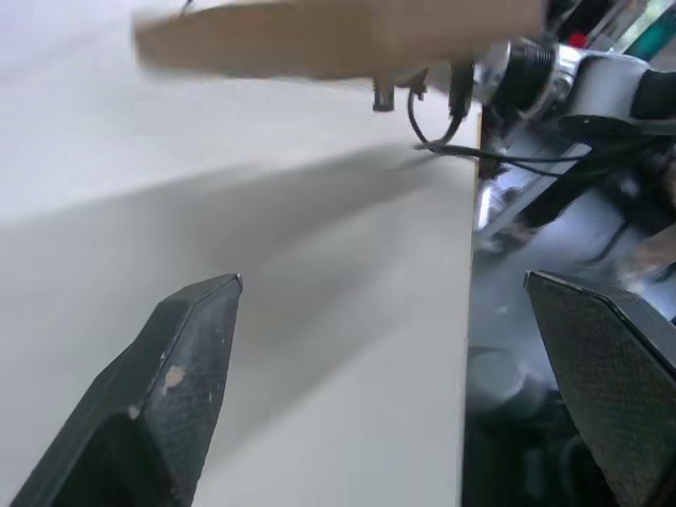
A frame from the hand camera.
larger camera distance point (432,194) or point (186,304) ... point (432,194)
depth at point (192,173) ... 11.9 inches
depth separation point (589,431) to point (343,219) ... 10.4 inches
